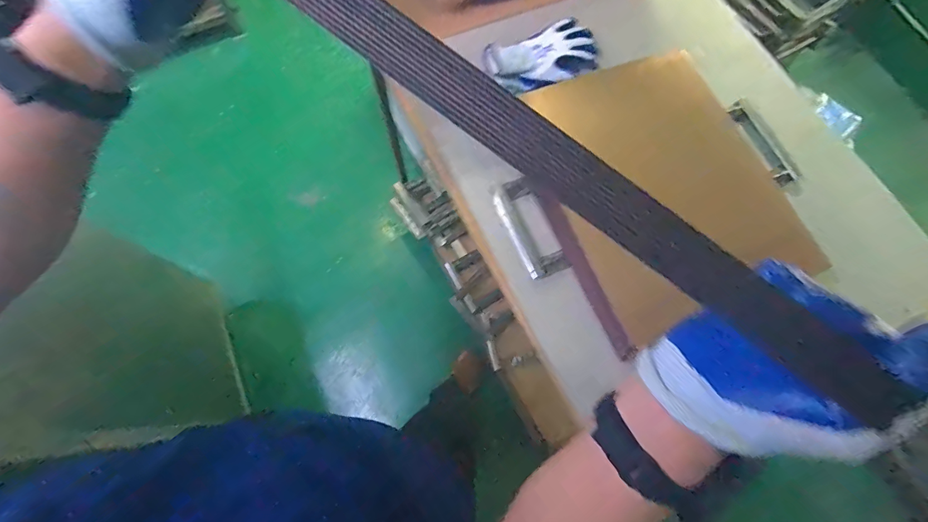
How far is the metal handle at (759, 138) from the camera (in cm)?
75.7
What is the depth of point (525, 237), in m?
0.679
